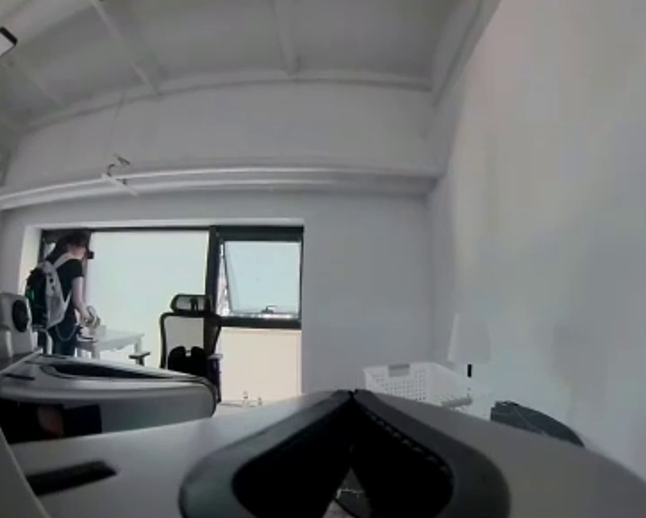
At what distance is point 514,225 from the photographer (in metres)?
0.955

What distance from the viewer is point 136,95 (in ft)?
7.775

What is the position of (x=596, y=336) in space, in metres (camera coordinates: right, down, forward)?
(0.767, 0.225, 0.523)

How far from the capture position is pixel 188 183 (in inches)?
80.77

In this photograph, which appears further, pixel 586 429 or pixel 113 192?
pixel 113 192

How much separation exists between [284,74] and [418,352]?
2790mm

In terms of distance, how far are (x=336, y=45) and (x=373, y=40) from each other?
0.335 m

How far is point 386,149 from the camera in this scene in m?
2.135

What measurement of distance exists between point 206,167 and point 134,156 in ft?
3.739

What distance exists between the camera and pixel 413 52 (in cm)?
200.2

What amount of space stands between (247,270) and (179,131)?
1.454 meters

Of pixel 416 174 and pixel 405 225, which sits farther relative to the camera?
pixel 405 225

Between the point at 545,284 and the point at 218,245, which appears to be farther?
the point at 218,245

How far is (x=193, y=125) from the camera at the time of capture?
227.1cm

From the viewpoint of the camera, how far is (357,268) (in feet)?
7.092

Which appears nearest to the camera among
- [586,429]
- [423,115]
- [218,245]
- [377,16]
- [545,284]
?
[586,429]

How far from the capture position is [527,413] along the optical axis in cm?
73.3

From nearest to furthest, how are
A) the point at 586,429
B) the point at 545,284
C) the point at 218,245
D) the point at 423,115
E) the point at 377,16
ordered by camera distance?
the point at 586,429
the point at 545,284
the point at 377,16
the point at 423,115
the point at 218,245

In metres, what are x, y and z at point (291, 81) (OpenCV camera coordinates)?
(-0.326, -1.662, 2.285)

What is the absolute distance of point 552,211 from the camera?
72.7 centimetres

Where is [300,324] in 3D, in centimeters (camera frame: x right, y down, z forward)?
(-18.5, 52.6, 215.8)

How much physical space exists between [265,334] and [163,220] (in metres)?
1.401

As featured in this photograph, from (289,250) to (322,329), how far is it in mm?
796
